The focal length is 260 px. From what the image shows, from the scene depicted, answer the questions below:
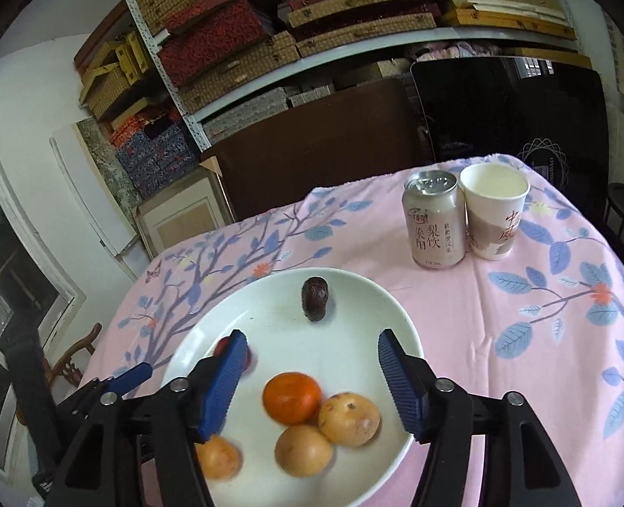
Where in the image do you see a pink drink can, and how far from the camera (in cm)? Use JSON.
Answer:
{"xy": [436, 224], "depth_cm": 22.1}

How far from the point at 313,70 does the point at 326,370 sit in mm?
1116

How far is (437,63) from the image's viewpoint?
616 millimetres

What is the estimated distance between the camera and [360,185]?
45.5cm

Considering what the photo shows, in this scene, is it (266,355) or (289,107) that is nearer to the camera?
(266,355)

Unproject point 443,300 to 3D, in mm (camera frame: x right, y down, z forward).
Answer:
(127, 44, 225)

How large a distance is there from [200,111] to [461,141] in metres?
1.058

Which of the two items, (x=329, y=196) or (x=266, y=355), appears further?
(x=329, y=196)

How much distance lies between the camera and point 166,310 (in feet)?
1.268

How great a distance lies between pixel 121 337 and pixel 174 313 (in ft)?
0.539

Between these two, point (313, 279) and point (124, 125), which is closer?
point (313, 279)

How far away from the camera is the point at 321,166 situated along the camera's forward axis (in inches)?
39.65

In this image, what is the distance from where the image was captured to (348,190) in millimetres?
453

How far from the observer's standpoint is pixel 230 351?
9.8 centimetres

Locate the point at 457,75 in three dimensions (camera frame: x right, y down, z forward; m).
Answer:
(0.483, -0.610, 0.619)

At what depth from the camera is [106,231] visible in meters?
1.106

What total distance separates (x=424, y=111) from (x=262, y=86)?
0.615 metres

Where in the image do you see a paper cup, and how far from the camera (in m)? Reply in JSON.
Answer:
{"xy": [493, 212], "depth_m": 0.191}

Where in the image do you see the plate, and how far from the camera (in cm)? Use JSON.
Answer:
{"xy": [353, 292], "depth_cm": 24.4}

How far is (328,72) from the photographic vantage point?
91.7cm
